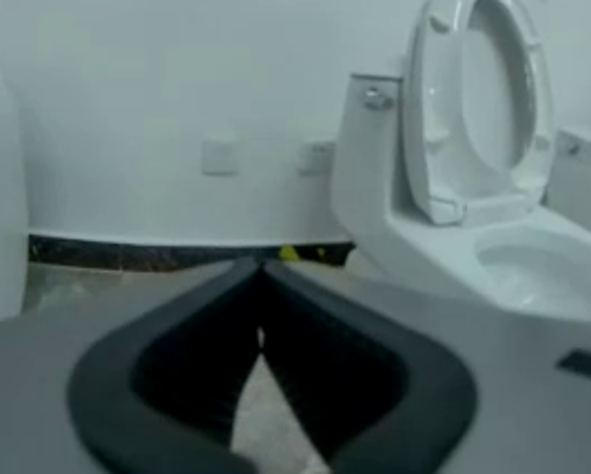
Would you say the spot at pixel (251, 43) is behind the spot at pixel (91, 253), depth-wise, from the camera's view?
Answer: No.
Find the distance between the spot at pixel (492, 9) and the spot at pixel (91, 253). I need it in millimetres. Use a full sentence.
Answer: The segment joining the spot at pixel (492, 9) and the spot at pixel (91, 253) has a length of 1076 mm.
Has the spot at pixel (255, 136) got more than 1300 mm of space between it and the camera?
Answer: No.
